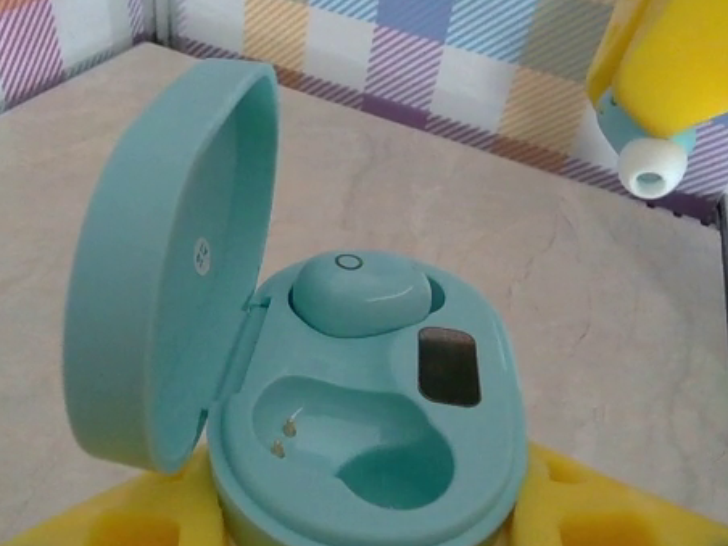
Estimate how far from the lens the point at <99, 242> is. Reply in plain English.
Answer: Approximately 5.6 cm.
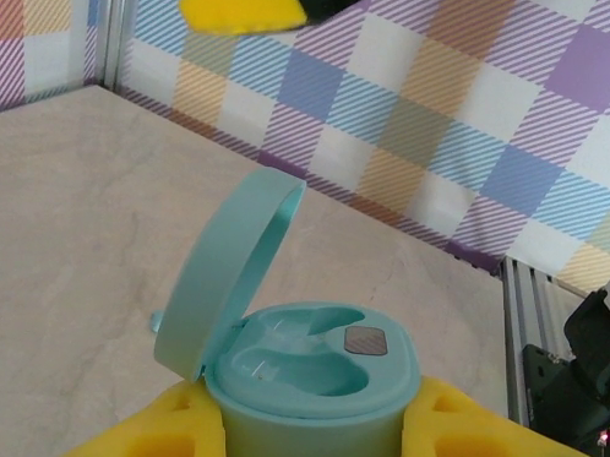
Estimate how far from the lens the open charging case at <314, 426> is. Reply in plain English.
Answer: Approximately 7.0 cm.
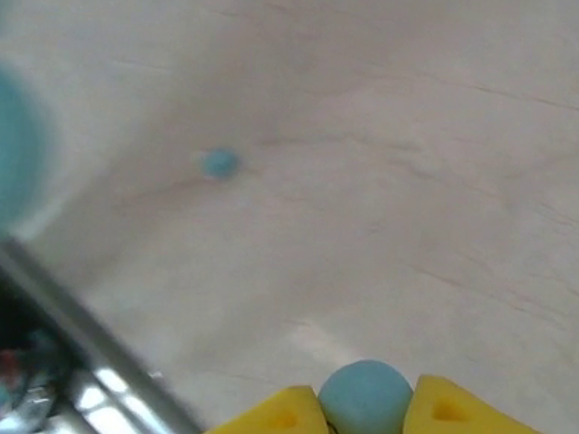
Estimate how far from the lens the point at <493, 428> is. Reply in plain English.
Answer: Approximately 7.4 cm.
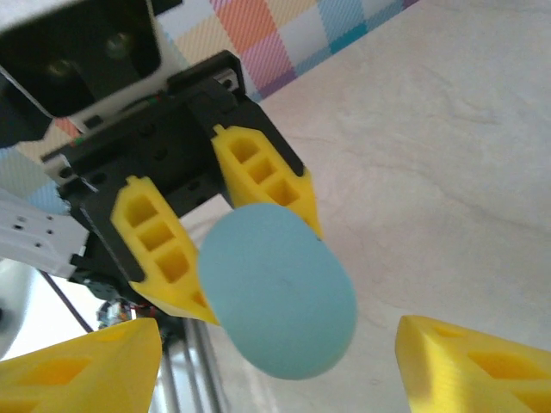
Estimate how far from the lens the point at <228, 127> is. Reply in plain English.
Answer: Approximately 13.7 cm.
